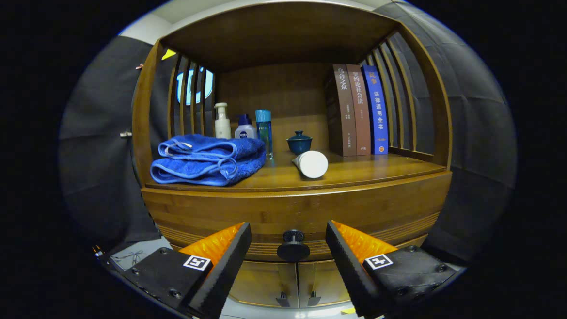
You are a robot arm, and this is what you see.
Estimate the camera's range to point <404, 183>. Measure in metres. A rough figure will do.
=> 0.16 m
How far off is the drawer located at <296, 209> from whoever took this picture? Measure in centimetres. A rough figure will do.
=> 18 cm
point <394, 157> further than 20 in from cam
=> No
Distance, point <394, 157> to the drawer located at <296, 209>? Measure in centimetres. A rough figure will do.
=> 26 cm
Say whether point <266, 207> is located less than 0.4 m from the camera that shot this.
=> Yes
